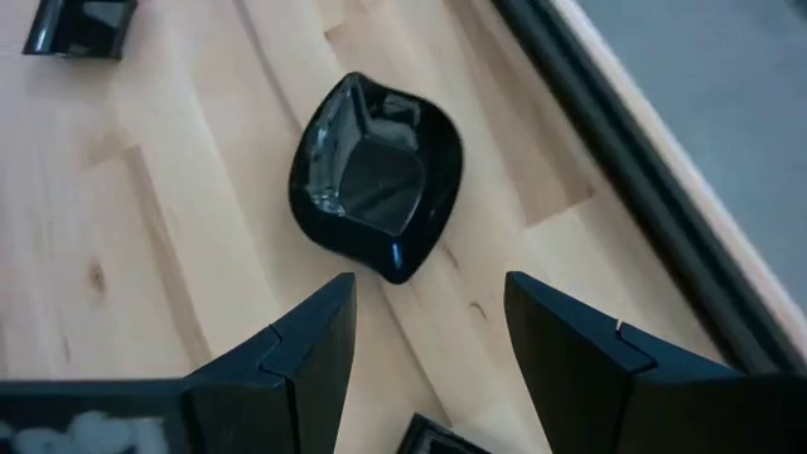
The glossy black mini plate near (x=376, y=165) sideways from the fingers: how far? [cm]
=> left by 2.4
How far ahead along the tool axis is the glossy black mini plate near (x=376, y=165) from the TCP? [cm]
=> 12.6
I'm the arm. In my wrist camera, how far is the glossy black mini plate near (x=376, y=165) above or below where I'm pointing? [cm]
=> up by 0.7
